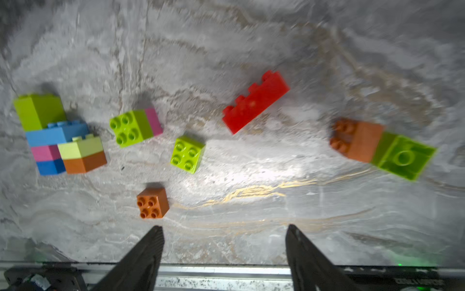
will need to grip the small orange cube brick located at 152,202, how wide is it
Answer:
About 3.9 centimeters.
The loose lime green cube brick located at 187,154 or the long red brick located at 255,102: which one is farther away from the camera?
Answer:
The loose lime green cube brick.
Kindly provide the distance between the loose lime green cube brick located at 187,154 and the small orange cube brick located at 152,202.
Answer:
About 8.2 centimeters.
